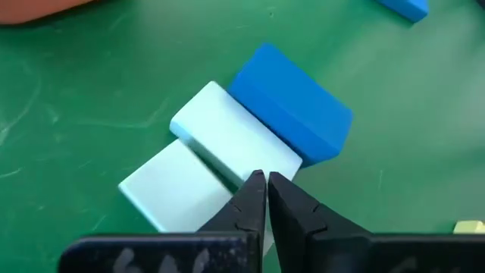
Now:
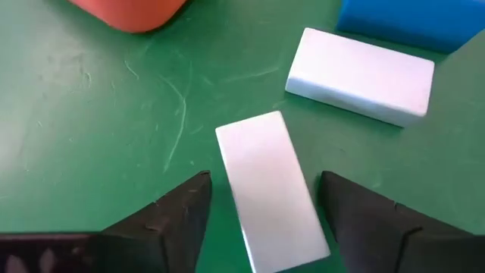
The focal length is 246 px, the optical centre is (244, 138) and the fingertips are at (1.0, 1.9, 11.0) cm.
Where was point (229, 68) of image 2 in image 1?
[88, 108]
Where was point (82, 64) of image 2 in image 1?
out of view
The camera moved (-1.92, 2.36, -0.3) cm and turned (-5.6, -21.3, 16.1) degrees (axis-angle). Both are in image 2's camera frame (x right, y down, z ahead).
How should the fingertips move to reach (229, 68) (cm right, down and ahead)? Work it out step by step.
Same point in image 1: (88, 108)
Lens distortion: small
With the camera's turn undone = (88, 108) rotated by (5.6, 21.3, -16.1) degrees = (189, 116)
Shift in y = 116 − 68 = 48 px
Pixels from centre = 116 − 138 = -22 px
Depth = (focal length × move down − pixels from centre × move ahead) ÷ shift = (246 × 2.36 − (-22) × (-0.3)) ÷ 48 = (580.56 − 6.6) ÷ 48 = 573.96 ÷ 48 = 12.0 cm
Right of the camera = (x − centre x) × depth ÷ focal length = (229 − 244) × 12.0 ÷ 246 = -0.7 cm
Down from the camera = (y − centre y) × depth ÷ focal length = (68 − 138) × 12.0 ÷ 246 = -3.4 cm
From the fingertips = (right, down, depth) − fingertips = (-0.7, -3.4, 12.0) − (1.0, 1.9, 11.0) = (-1.7, -5.3, 1.0) cm
Is that point where the fingertips would close? no
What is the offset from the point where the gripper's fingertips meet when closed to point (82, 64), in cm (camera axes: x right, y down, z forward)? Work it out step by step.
Same point in image 1: out of view, so can't triangulate
Depth ≈ 12.5 cm
Right of the camera = (x − centre x) × depth ÷ focal length = (82 − 244) × 12.5 ÷ 246 = -8.2 cm
Down from the camera = (y − centre y) × depth ÷ focal length = (64 − 138) × 12.5 ÷ 246 = -3.8 cm
From the fingertips = (right, down, depth) − fingertips = (-8.2, -3.8, 12.5) − (1.0, 1.9, 11.0) = (-9.2, -5.7, 1.5) cm
Is that point where the fingertips would close? no
